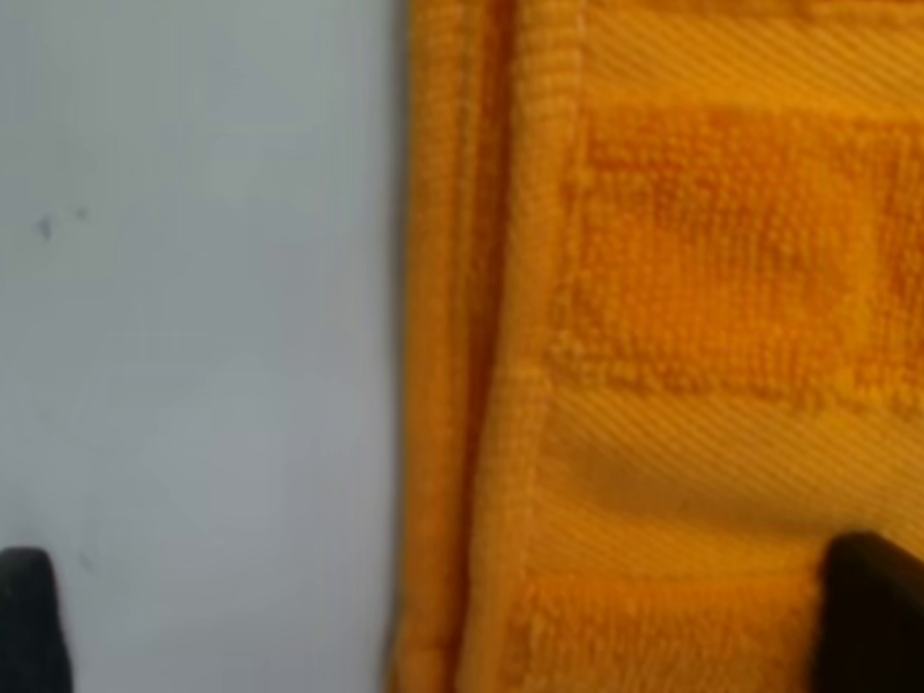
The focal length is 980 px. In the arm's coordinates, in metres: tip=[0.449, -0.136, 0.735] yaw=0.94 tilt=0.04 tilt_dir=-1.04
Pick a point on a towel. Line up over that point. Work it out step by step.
Towel: at (670, 232)
Spot straight below the gripper: (441, 551)
Gap right in the picture ≈ 0.021 m
Gap up in the picture ≈ 0.044 m
Picture right, in the arm's axes = (cos(yaw), sin(yaw)) = (cos(0.94), sin(0.94)) = (0.590, 0.808)
Picture up, in the arm's axes = (-sin(yaw), cos(yaw)) = (-0.808, 0.590)
Move = gap right × picture right + gap up × picture up = 0.021 × (0.590, 0.808) + 0.044 × (-0.808, 0.590) = (-0.023, 0.043) m
Goal = tip + move = (0.449, -0.136) + (-0.023, 0.043) = (0.426, -0.093) m
Length of the move = √((-0.023)² + 0.043²) = 0.049 m
Lined up to begin with (within 0.02 m)? 0.049 ≥ 0.02, so no
